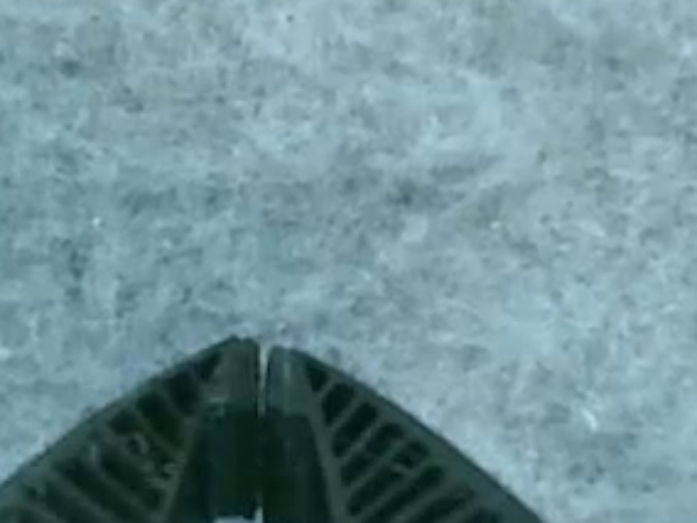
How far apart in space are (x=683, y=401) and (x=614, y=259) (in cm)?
1.9

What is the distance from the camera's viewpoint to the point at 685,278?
0.137 m

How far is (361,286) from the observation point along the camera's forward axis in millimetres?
141

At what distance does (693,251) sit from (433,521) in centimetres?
5.7

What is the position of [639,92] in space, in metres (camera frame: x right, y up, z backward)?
(0.037, 0.021, -0.139)

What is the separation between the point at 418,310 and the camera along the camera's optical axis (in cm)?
14.0

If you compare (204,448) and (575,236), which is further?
(575,236)

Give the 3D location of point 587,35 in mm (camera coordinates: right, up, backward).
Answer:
(31, 29, -140)

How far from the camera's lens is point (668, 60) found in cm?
13.9

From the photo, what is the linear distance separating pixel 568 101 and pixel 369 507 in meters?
0.063

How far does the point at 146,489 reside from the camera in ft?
0.338

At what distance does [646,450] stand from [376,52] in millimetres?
60

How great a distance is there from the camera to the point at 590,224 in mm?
139

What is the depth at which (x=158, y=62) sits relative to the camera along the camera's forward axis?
0.145 m

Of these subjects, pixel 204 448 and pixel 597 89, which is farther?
pixel 597 89

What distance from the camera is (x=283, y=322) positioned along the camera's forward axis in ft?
0.464

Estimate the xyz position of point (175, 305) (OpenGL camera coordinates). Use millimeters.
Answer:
(-22, -6, -143)

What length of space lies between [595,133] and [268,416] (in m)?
0.055

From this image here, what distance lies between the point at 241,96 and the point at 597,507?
0.221ft

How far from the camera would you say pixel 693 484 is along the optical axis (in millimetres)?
136

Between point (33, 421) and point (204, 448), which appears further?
point (33, 421)
